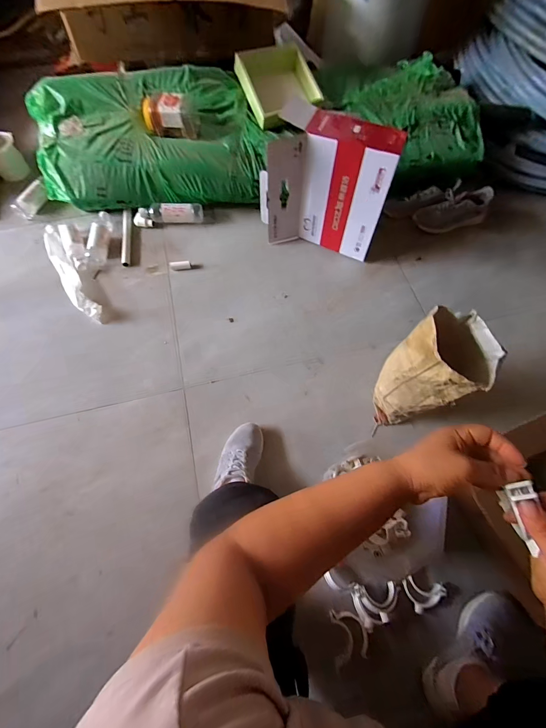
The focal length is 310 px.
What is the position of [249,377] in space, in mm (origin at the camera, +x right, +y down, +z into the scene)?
(-66, 39, 877)

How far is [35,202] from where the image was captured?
122.2cm

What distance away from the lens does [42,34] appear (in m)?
1.817

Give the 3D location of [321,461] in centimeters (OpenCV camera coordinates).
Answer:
(12.6, 25.4, 80.7)

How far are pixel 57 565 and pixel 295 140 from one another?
1.251 metres

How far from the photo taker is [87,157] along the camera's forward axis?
42.80 inches

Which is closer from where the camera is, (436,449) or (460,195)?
(436,449)

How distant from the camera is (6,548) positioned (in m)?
0.745

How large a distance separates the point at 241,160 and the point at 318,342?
2.293ft

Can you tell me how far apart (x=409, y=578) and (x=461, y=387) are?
17.95 inches

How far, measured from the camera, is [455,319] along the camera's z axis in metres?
0.679

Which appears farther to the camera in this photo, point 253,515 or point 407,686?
point 407,686

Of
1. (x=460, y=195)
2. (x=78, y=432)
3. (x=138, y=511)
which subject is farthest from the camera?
(x=460, y=195)

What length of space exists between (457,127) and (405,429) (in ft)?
3.517

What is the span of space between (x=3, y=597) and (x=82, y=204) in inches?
48.24

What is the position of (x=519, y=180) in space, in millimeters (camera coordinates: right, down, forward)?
(1076, -803, 1349)

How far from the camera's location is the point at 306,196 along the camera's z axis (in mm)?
1006

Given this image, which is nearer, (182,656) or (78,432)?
(182,656)

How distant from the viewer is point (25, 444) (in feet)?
2.823

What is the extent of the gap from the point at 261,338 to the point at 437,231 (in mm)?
842

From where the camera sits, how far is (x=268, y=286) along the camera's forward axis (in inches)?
42.58

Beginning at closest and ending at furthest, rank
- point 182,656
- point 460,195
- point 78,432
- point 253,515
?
point 182,656 < point 253,515 < point 78,432 < point 460,195

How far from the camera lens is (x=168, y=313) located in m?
1.036
